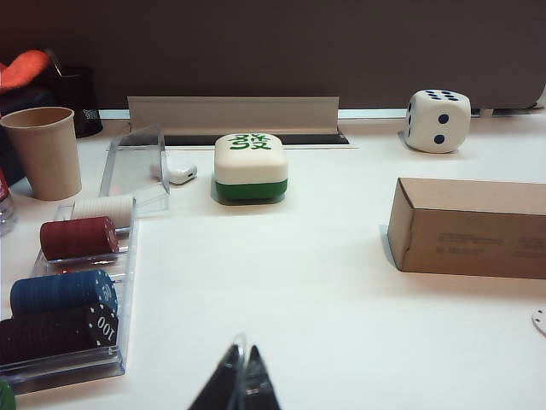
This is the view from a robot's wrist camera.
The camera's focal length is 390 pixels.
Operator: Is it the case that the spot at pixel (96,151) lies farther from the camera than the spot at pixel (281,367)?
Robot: yes
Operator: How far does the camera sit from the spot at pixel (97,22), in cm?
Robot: 62.0 cm, roughly.
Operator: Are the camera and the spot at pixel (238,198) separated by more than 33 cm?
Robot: yes
